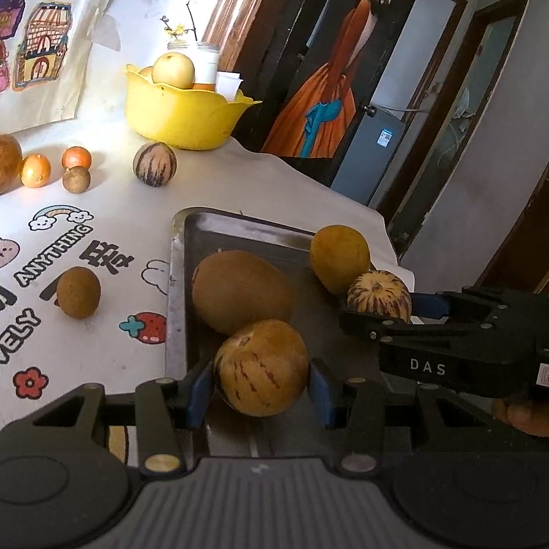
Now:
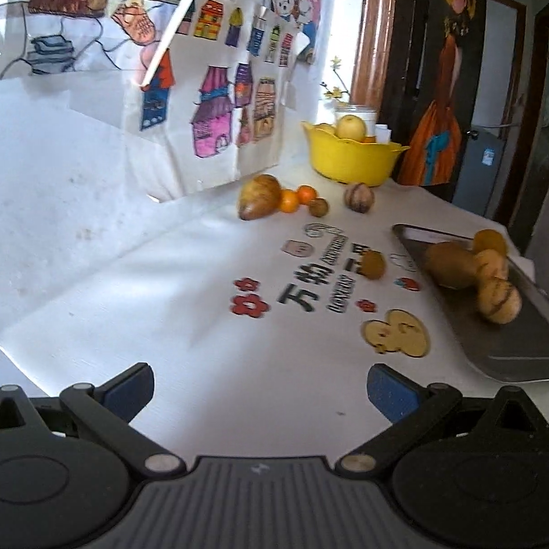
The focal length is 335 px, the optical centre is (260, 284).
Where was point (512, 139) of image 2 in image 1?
[416, 125]
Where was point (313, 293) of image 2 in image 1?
out of view
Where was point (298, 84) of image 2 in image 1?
[125, 17]
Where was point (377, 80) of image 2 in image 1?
[243, 20]
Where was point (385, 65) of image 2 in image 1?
[256, 4]
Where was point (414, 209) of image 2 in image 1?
[248, 184]
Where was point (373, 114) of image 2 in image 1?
[218, 56]
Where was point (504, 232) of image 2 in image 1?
[377, 224]
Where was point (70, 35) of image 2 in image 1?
out of view
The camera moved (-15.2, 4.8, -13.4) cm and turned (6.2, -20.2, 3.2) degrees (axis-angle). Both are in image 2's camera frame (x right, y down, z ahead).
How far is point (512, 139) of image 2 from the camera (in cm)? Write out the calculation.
In image 1: (416, 125)
Lens distortion: too large to triangulate
Depth by eye ~ 175.1 cm
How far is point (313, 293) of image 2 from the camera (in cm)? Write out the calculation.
In image 1: out of view, so can't triangulate
Depth by eye ~ 29.1 cm
